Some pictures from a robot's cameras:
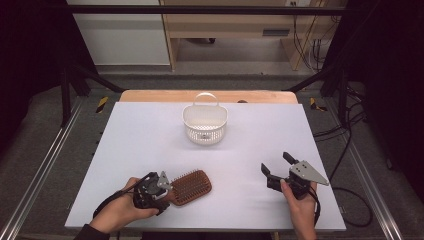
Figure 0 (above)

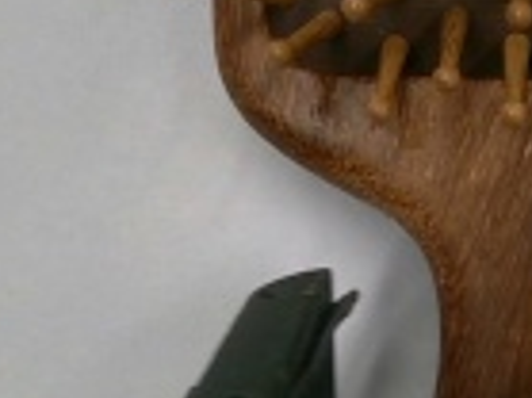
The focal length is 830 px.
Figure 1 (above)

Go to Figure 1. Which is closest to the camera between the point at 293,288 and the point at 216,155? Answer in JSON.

{"answer": "point at 293,288"}

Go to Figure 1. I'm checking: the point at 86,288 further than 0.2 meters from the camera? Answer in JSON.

{"answer": false}

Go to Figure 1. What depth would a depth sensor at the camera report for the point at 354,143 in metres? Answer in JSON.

{"answer_m": 0.101}

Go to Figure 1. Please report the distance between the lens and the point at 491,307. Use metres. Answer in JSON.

{"answer_m": 0.096}

